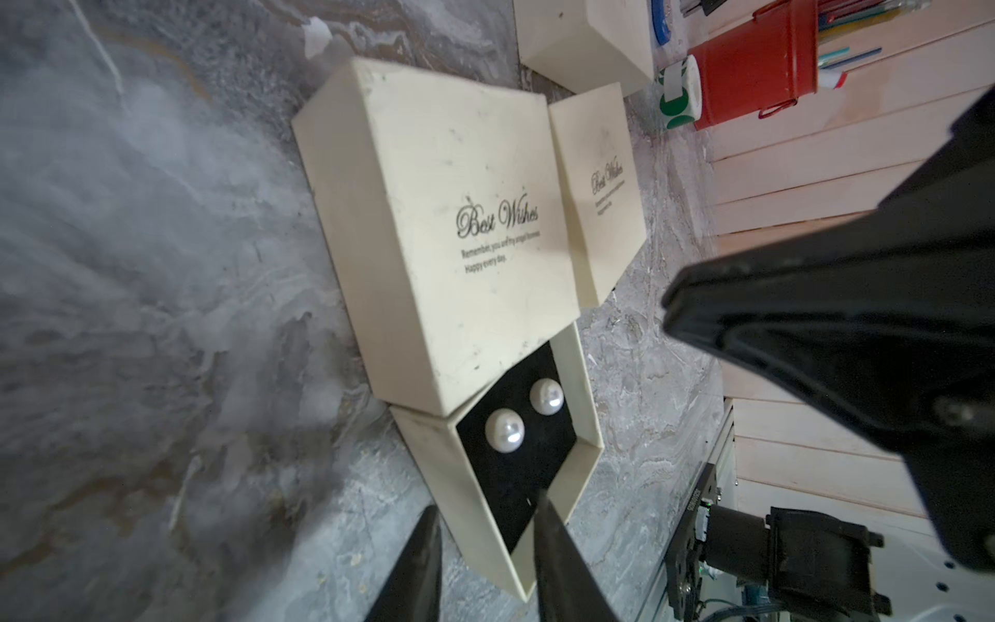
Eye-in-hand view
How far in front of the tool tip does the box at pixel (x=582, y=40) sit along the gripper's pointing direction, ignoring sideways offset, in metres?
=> 0.133 m
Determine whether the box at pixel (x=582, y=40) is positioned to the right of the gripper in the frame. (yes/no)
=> Yes
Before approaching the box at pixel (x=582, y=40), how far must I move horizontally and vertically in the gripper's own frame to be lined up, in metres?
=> Right: 0.043 m, up: 0.122 m
